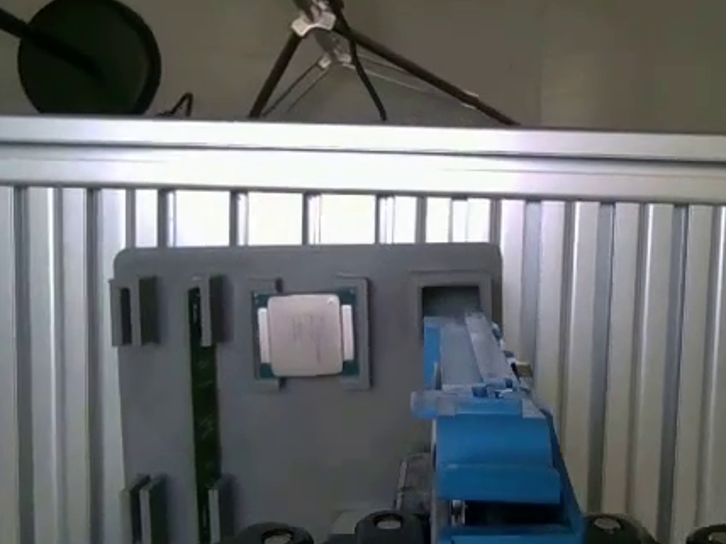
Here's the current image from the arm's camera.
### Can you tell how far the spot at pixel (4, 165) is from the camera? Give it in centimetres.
37.8 cm

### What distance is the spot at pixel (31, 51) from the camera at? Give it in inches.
47.2 in

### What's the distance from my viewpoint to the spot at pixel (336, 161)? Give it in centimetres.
36.3 cm

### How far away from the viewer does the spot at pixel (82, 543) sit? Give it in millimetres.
385 mm

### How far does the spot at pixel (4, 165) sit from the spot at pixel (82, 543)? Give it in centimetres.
21.2 cm

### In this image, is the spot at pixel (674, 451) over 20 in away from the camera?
no

